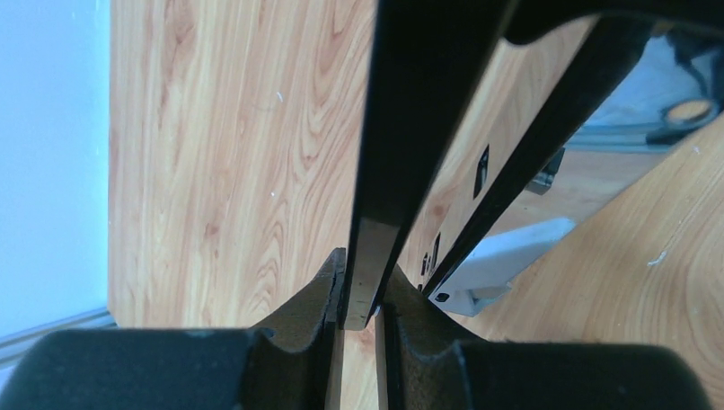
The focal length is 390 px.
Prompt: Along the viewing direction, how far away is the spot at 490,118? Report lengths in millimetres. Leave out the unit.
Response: 160

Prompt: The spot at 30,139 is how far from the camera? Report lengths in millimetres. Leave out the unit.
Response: 432

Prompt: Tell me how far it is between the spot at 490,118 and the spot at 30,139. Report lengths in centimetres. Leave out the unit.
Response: 50.3

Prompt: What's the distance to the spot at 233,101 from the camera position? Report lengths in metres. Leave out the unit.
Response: 0.281

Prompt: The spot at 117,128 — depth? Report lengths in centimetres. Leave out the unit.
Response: 44.2

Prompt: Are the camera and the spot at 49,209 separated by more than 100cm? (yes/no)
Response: no

